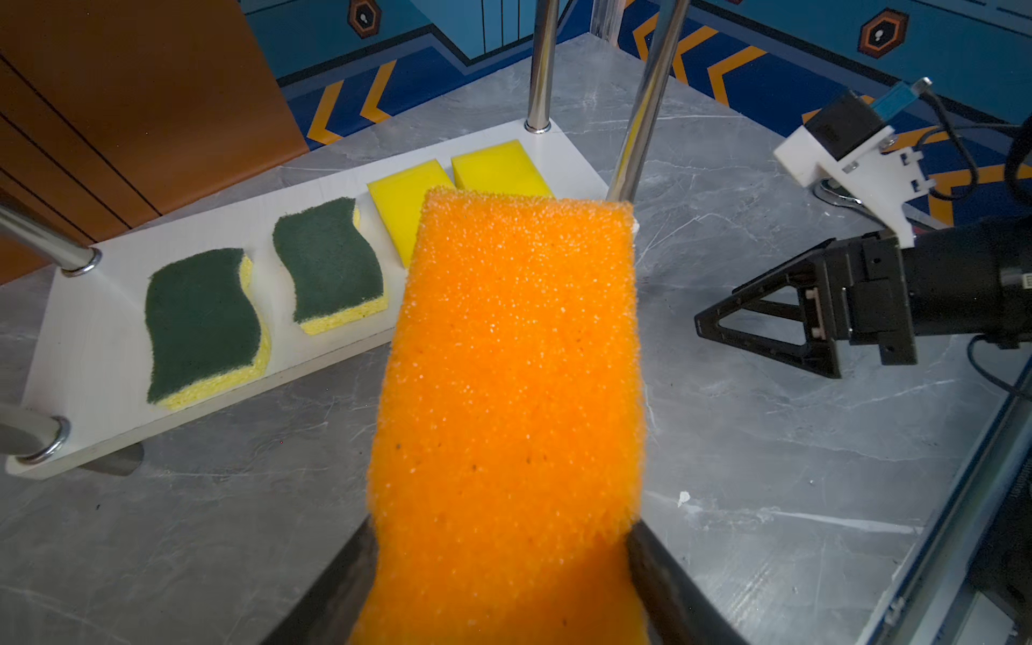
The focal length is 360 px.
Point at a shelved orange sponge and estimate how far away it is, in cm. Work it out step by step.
Position in the image: (510, 439)
Opposite edges: (379, 416), (643, 416)
Size in pixels = 643 - 379 = 264 px
True size ≈ 6.7 cm
Distance = focal length * true size / size in pixels = 360 * 6.7 / 264 = 9.1 cm
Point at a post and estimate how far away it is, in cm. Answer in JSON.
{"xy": [621, 182], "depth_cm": 29.6}
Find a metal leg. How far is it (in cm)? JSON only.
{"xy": [77, 258], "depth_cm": 31.5}
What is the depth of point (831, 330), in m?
0.193
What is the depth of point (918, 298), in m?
0.200
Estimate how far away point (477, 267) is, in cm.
10.7
